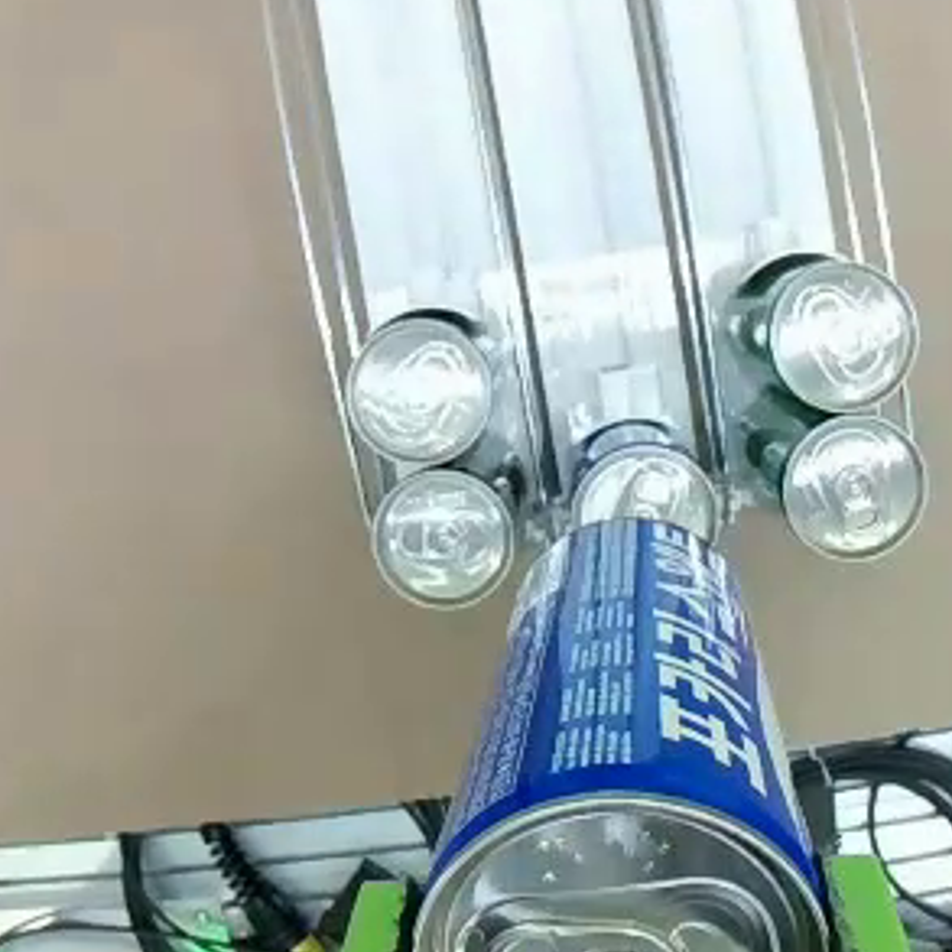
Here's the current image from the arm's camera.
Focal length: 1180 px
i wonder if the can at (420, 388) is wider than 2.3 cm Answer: Yes.
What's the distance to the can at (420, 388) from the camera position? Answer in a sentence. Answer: Along the camera's viewing axis, the can at (420, 388) is 41.1 cm out.
